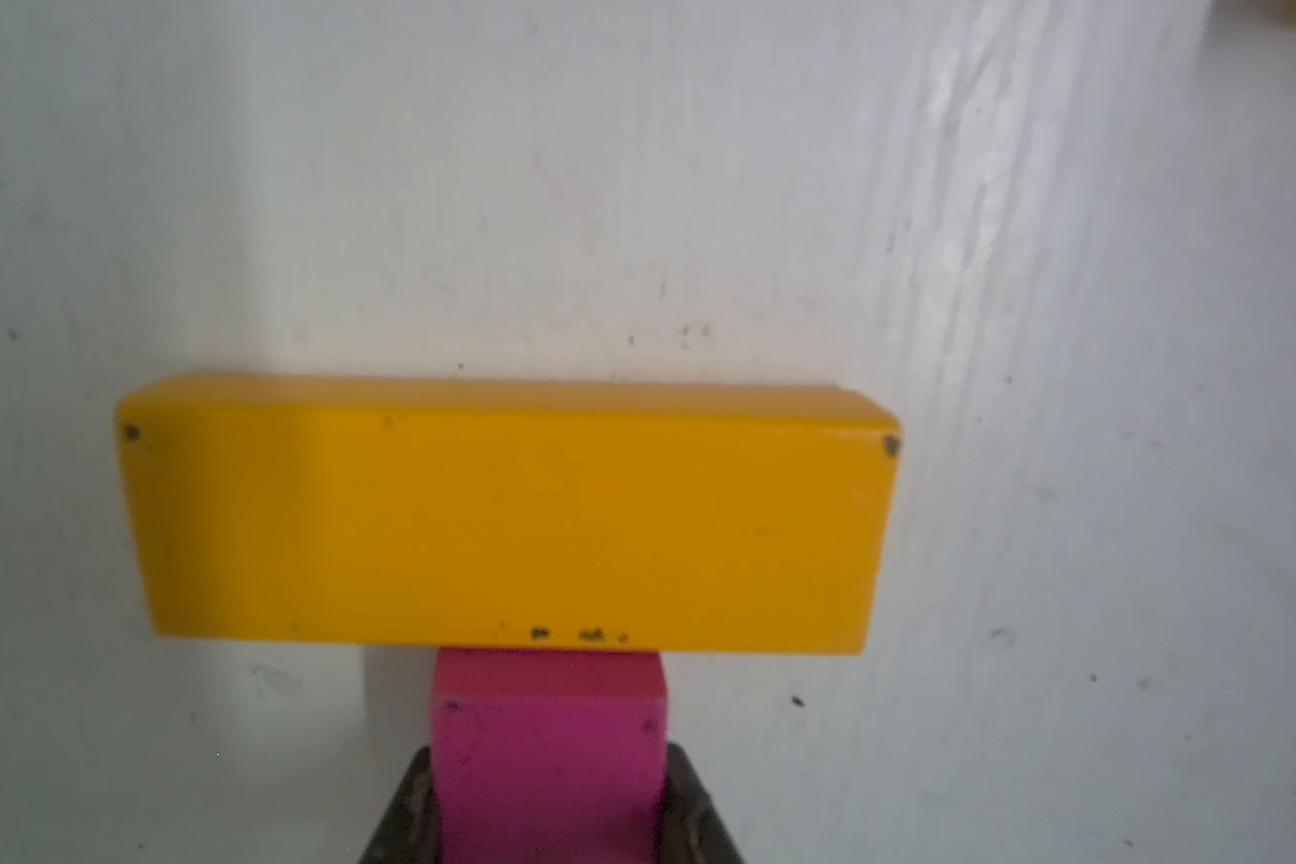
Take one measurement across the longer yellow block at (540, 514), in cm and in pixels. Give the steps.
Physical span ≈ 8.9 cm
Opposite edges: (129, 505), (884, 522)
Span in the image = √((884 - 129)² + (522 - 505)²) = 755 px
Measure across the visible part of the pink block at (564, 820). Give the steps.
Physical span ≈ 2.7 cm
Opposite edges: (439, 820), (657, 820)
Span in the image = 657 - 439 = 218 px
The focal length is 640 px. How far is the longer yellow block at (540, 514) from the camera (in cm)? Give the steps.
Depth = focal length · physical span / span in the image = 640 · 8.9 / 755 = 7.5 cm
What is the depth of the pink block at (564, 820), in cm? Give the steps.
Depth = focal length · physical span / span in the image = 640 · 2.7 / 218 = 7.9 cm
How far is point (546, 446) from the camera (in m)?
0.07
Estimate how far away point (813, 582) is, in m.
0.08
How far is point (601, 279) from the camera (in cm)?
8.1
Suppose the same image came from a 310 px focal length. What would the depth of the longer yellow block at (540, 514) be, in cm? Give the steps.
Depth = focal length · physical span / span in the image = 310 · 8.9 / 755 = 3.7 cm
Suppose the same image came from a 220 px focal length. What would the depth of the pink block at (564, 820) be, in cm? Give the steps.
Depth = focal length · physical span / span in the image = 220 · 2.7 / 218 = 2.7 cm
